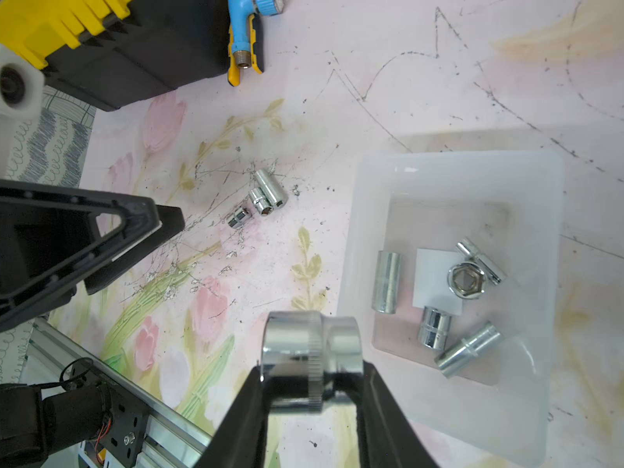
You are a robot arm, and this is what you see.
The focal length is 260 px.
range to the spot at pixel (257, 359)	28 centimeters
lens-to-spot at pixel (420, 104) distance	24 centimeters
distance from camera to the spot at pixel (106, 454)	36 centimeters
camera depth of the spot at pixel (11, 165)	48 centimeters
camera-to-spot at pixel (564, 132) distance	19 centimeters
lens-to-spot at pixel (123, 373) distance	39 centimeters
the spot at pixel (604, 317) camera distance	17 centimeters
